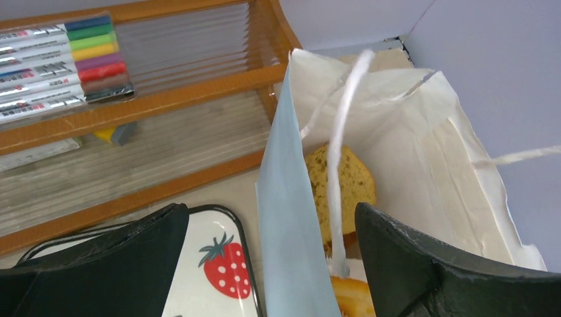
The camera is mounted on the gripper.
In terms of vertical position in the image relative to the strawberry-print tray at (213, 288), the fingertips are further up.
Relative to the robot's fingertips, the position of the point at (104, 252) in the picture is lower.
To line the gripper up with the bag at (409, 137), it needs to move 11.5 cm to the right.
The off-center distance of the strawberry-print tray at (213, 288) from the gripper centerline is 8.4 cm to the left.
